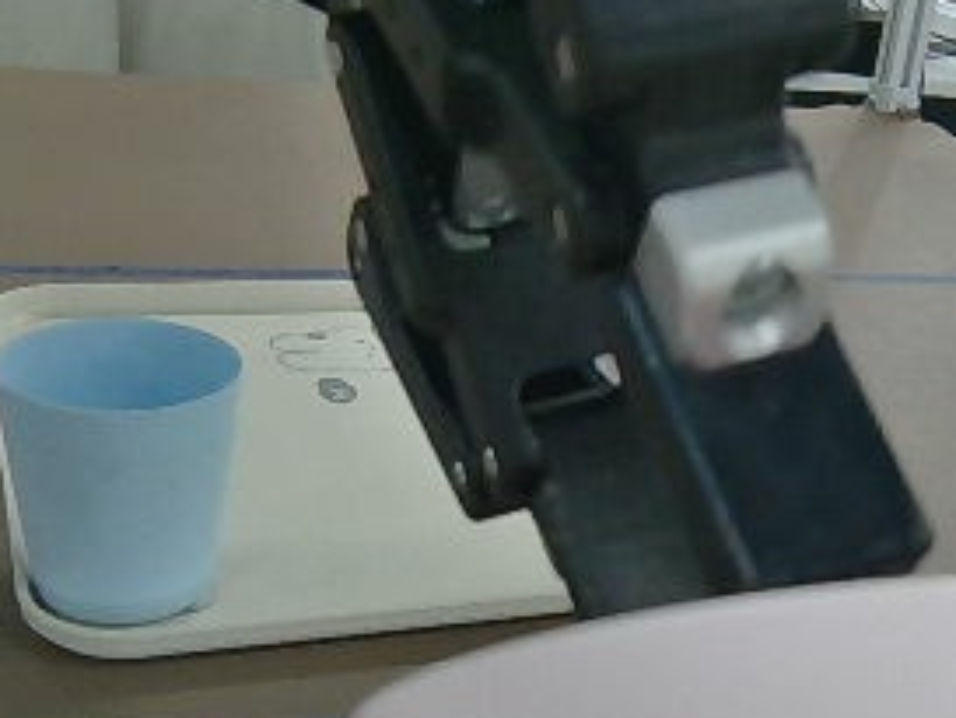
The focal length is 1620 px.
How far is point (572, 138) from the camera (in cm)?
17.6
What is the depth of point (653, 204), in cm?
17.4
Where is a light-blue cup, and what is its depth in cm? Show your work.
Location: (106, 544)
Edges: (115, 320), (115, 625)
Size in the image = 625 - 320 = 305 px
Actual size: about 10.1 cm
Distance from the camera = focal length * actual size / size in the image = 1620 * 10.1 / 305 = 53.6 cm
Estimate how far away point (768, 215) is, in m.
0.174
